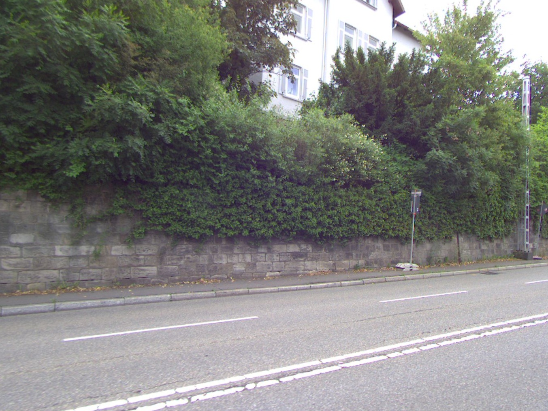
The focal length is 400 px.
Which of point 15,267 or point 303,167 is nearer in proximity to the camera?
point 15,267

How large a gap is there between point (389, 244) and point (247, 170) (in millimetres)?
6886

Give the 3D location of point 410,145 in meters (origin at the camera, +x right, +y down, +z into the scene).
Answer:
(5.65, -2.36, 16.49)

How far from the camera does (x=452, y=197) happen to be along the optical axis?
17.1m

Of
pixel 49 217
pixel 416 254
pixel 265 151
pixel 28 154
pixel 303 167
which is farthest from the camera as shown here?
pixel 416 254

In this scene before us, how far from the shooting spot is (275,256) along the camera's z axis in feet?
41.3

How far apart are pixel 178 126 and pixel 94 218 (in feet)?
10.1

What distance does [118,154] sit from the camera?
31.1ft

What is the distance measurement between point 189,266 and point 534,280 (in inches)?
389

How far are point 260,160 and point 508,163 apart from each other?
13702mm

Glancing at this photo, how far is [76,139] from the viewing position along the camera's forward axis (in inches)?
375

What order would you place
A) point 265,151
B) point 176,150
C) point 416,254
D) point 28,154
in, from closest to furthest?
1. point 28,154
2. point 176,150
3. point 265,151
4. point 416,254

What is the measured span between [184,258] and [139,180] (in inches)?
93.9

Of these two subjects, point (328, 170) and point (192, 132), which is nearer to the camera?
point (192, 132)

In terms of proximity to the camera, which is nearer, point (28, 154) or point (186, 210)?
point (28, 154)

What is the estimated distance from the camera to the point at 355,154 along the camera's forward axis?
13732mm

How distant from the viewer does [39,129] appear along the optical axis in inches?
356

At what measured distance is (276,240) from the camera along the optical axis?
12676 millimetres

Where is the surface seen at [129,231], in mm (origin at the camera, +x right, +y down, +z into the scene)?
(-3739, 641, 10398)

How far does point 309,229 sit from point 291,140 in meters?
2.76

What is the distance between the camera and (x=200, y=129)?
35.3ft

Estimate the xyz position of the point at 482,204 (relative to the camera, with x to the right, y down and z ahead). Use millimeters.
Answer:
(9712, -59, 18453)

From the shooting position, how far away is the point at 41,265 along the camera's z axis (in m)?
9.35
